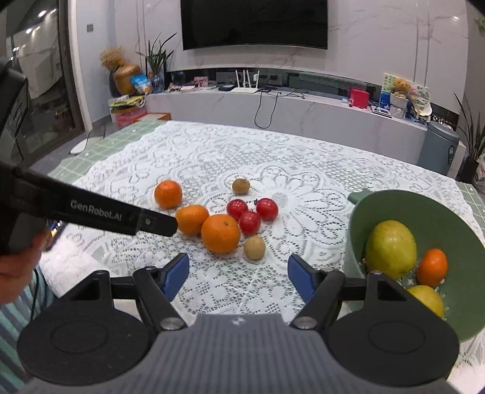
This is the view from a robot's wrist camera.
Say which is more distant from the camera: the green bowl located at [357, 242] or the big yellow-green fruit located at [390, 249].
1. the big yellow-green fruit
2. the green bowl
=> 2.
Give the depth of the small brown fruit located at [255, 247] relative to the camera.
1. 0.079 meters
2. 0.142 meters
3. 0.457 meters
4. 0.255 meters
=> 4.
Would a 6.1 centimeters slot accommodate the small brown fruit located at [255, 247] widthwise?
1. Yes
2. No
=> 1.
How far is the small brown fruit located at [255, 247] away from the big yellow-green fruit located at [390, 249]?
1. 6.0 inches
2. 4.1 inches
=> 1.
